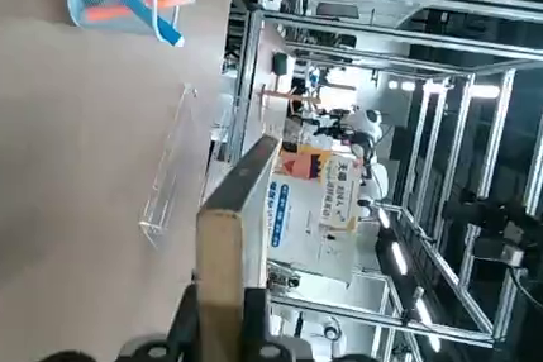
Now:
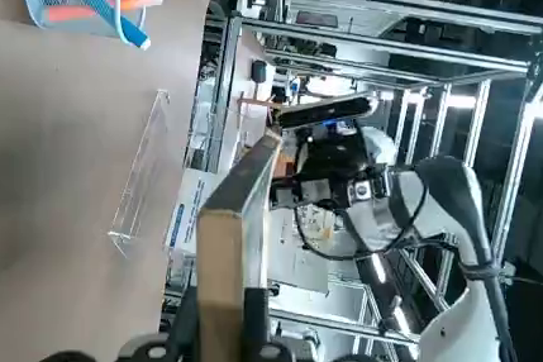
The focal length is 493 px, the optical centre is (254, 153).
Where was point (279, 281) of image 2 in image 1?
[302, 271]
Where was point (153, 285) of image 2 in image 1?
[181, 275]
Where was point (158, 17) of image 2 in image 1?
[183, 12]
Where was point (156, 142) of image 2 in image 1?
[183, 135]
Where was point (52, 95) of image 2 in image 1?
[90, 92]
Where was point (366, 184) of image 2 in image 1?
moved
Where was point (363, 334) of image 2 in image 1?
[385, 324]
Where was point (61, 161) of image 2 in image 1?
[98, 154]
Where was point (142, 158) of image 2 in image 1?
[170, 151]
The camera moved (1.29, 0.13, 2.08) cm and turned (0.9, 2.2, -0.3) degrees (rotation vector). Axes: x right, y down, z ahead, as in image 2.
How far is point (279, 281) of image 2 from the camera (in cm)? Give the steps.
In image 1: (302, 271)
Lens distortion: small
Corrected for the turn = (302, 271) rotated by (-0.9, -2.2, 0.3) degrees = (282, 279)
Parallax in x = 282 − 279 = 3 px, too small to triangulate
Estimated depth ≈ 94.9 cm
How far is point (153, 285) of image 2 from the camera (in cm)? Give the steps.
In image 1: (181, 275)
Lens distortion: small
Corrected for the turn = (181, 275) rotated by (-0.9, -2.2, 0.3) degrees = (161, 284)
Parallax in x = 161 − 153 = 8 px, too small to triangulate
Estimated depth ≈ 125.2 cm
